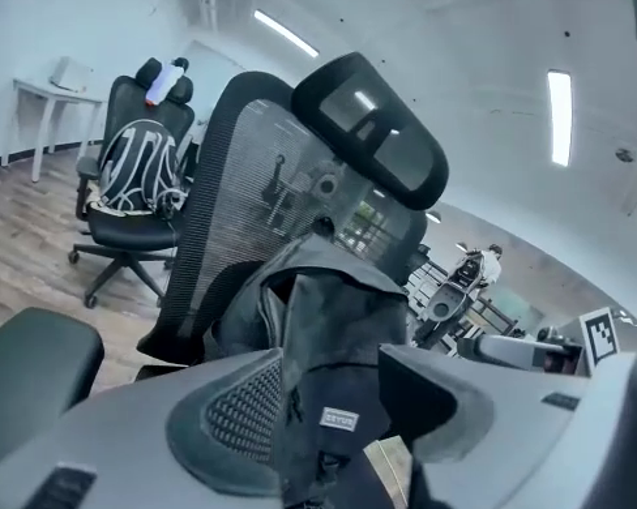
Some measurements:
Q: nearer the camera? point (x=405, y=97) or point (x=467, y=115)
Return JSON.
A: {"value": "point (x=467, y=115)"}
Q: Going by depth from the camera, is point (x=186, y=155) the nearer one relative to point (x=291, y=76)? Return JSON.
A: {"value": true}
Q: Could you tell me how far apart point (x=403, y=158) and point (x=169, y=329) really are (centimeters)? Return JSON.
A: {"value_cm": 55}
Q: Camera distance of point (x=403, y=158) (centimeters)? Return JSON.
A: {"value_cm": 37}
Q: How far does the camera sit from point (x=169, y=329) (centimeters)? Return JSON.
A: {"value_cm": 28}
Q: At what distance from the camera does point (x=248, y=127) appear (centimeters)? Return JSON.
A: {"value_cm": 26}
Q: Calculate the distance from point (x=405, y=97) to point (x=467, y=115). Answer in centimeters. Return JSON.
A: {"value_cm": 142}
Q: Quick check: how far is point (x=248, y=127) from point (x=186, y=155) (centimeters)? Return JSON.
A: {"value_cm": 312}
